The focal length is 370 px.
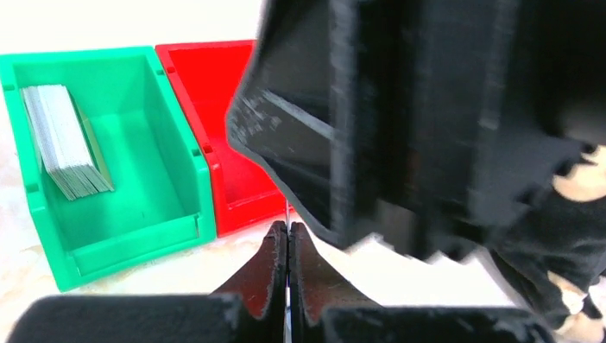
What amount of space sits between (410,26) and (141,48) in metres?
0.322

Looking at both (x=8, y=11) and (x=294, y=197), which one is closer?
(x=294, y=197)

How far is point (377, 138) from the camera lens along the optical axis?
0.076m

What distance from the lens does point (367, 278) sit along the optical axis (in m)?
0.380

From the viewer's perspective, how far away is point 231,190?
37.3 centimetres

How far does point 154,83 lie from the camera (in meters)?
0.324

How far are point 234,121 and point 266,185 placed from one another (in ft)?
0.876

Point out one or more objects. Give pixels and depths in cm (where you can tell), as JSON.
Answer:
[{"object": "green bin", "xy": [124, 248], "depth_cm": 26.8}, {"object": "red bin", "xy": [236, 183], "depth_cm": 38.0}, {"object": "thin silver credit card", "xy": [287, 213]}]

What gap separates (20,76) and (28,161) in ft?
0.300

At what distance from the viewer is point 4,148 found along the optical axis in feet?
1.038

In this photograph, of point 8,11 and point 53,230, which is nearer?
point 53,230

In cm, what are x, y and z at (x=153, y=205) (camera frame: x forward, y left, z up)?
(33.5, 13.7, -3.1)

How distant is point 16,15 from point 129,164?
0.746 ft

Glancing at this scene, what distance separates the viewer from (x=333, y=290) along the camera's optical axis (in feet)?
0.267

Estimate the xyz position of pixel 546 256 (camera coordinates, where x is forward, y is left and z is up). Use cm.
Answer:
(41.6, -26.9, -9.4)

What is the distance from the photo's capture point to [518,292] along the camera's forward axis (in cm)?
44.3

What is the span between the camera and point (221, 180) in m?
0.296

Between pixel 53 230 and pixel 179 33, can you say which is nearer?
pixel 53 230
